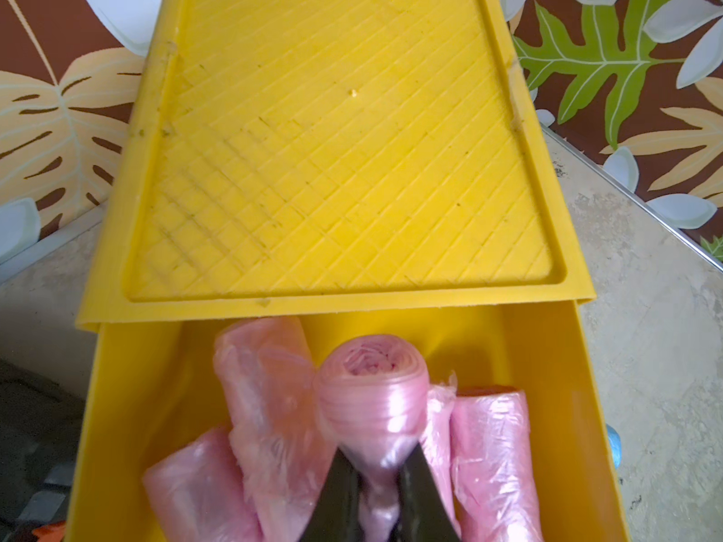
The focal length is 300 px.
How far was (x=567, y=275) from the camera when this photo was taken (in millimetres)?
115

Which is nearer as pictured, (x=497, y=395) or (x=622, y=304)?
(x=497, y=395)

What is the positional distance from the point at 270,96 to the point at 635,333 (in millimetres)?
453

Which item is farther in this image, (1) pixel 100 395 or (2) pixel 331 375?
(1) pixel 100 395

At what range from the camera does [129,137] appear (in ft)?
0.406

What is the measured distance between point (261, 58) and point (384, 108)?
63mm

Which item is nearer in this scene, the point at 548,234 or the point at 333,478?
the point at 333,478

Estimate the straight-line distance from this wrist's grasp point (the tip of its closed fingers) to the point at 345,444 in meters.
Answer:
0.023

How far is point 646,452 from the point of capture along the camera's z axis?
0.304 meters

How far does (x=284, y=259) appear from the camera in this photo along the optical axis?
0.115 meters

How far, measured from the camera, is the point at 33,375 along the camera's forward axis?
269 millimetres

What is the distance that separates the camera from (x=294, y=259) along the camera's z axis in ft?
0.377

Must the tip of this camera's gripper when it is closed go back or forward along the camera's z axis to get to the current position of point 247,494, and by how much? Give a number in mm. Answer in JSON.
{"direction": "forward", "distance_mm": 27}

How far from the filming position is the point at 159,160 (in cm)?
12.5

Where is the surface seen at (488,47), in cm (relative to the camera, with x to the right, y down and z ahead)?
(7.1, -11.6, 16.2)

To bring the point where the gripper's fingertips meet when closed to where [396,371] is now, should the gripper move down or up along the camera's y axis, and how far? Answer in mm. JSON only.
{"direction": "up", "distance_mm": 24}

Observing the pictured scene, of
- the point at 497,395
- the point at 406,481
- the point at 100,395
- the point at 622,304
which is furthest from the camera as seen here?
the point at 622,304

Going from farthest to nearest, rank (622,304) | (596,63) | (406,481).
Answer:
(596,63) → (622,304) → (406,481)

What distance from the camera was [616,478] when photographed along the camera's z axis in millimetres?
108

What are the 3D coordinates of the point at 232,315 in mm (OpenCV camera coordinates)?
(-42, 14, 103)

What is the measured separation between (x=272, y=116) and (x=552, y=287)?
0.135m

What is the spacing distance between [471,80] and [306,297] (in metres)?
0.135

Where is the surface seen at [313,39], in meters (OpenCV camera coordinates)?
(-0.024, -0.110, 0.154)

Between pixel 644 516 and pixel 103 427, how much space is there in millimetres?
443

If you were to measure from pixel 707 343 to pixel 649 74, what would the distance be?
0.334 m

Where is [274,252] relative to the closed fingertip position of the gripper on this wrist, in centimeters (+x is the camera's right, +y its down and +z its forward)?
(-3.8, -5.5, 1.9)

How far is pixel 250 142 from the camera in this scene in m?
0.131
